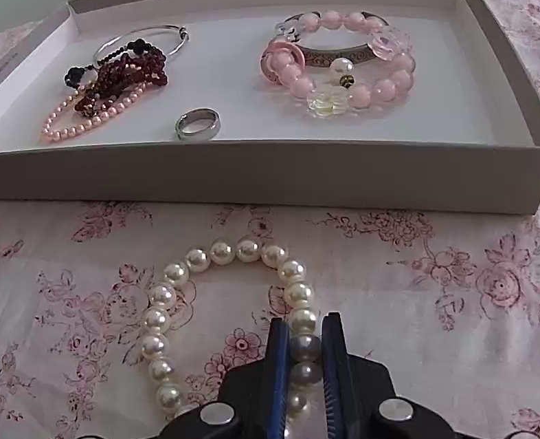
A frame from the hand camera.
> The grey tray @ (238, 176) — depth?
15.2cm
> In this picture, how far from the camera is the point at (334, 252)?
14.7cm
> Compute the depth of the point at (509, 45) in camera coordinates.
16.6cm
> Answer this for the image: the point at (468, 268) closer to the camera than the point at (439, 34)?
Yes
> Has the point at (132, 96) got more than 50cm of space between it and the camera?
No
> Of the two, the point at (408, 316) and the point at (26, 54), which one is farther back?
The point at (26, 54)
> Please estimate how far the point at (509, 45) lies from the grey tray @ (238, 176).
14.2cm
